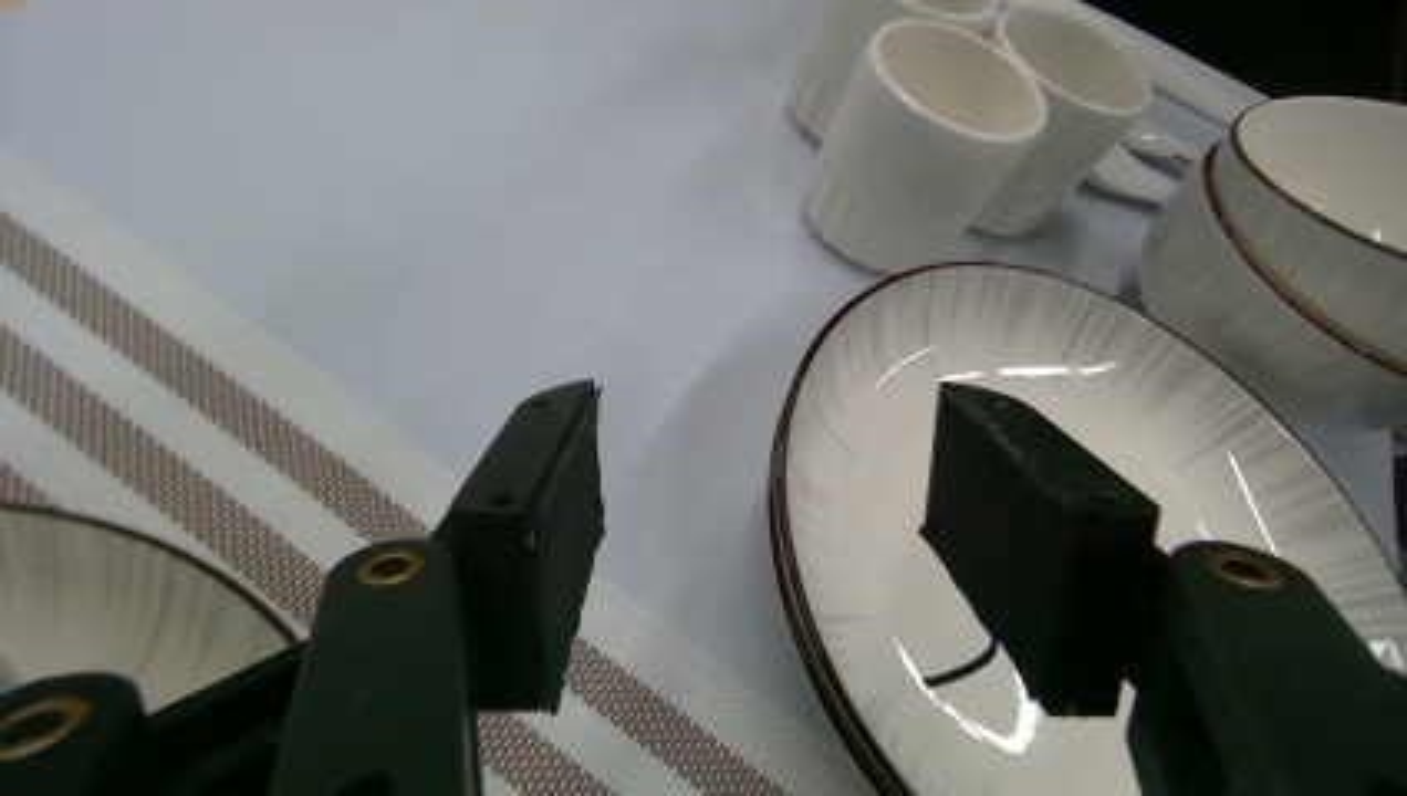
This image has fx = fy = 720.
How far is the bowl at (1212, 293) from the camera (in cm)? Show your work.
True size ~ 8.9 cm
Edges: (1166, 207), (1346, 419)
Size in pixels = sqrt((1346 - 1166)**2 + (419 - 207)**2) = 278 px
Depth = focal length * true size / size in pixels = 720 * 8.9 / 278 = 23.1 cm
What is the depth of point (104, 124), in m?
0.221
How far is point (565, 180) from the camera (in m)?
0.257
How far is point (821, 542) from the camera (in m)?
0.179
